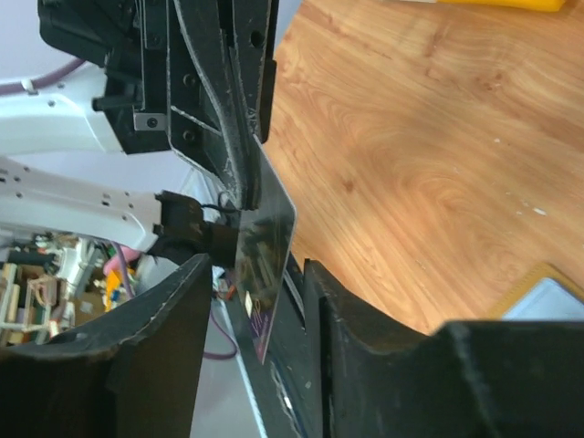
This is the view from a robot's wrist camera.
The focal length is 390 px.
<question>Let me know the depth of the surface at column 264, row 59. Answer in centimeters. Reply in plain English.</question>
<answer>In camera coordinates, the surface at column 264, row 59 has a depth of 18.7 cm.</answer>
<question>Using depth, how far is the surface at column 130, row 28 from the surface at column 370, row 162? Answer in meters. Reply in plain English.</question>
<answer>The distance separating the surface at column 130, row 28 and the surface at column 370, row 162 is roughly 0.275 m.</answer>
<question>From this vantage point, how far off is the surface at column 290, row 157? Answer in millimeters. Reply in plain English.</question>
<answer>The distance between the lens and the surface at column 290, row 157 is 558 mm.</answer>
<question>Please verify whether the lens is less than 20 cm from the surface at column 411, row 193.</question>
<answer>No</answer>
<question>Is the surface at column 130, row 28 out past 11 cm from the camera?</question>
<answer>Yes</answer>
